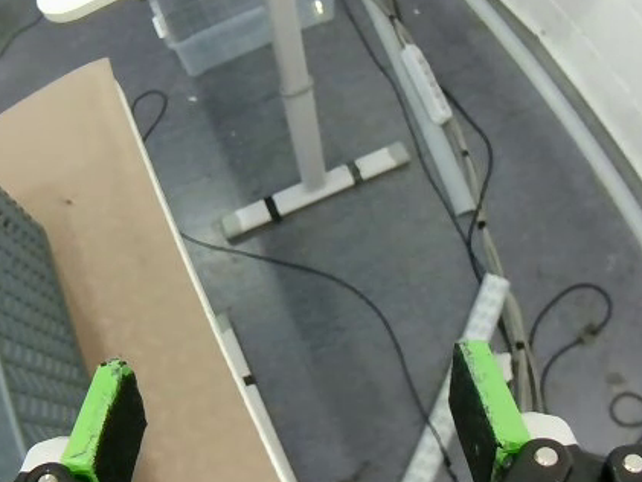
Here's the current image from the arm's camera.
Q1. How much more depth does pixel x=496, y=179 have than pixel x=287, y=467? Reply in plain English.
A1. That's about 238 mm.

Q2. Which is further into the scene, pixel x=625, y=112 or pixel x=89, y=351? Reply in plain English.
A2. Pixel x=625, y=112 is deeper.

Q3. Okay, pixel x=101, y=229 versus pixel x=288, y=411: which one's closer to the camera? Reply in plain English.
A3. Closer: pixel x=101, y=229

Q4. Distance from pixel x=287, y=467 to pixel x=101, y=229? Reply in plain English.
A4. About 903 mm apart.

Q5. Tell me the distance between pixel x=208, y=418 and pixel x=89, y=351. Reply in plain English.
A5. It comes to 105 mm.

